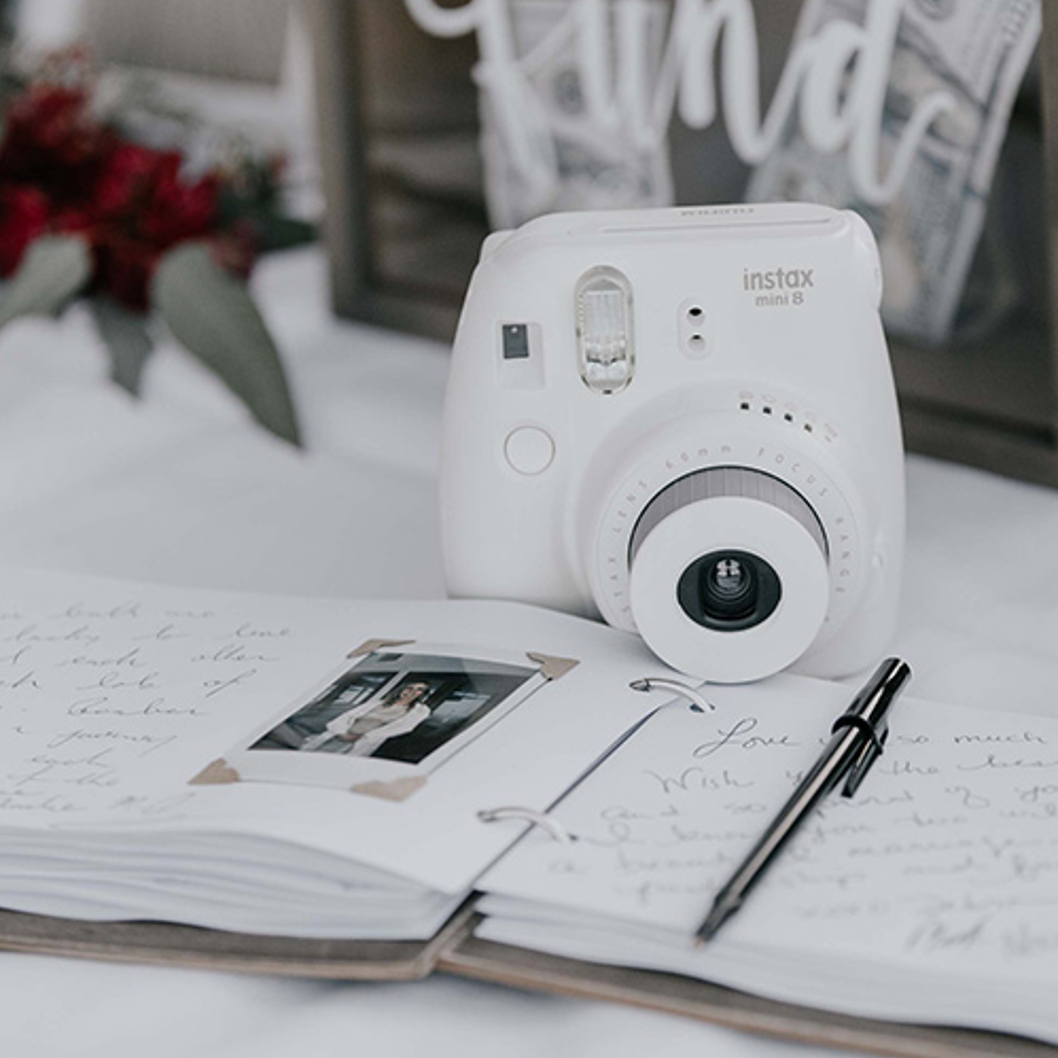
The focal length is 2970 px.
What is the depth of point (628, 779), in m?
0.703
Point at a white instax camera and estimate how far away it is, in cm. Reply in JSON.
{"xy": [683, 433], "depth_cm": 74.3}
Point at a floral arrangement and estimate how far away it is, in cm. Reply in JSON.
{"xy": [32, 206], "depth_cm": 105.8}
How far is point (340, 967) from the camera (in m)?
0.659
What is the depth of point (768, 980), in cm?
64.6
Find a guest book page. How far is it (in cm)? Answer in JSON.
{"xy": [1033, 849], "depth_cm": 67.1}
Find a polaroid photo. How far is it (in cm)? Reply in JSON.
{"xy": [386, 721], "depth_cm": 71.6}
